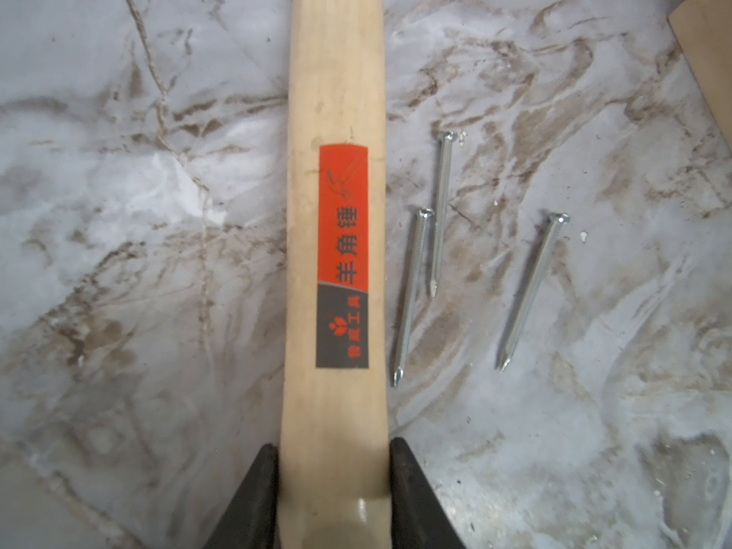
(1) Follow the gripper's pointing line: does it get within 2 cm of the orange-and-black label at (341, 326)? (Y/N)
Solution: N
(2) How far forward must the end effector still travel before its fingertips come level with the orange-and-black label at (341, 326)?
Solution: 0.009 m
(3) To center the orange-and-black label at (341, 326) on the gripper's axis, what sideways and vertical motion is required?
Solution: 0.005 m right and 0.040 m up
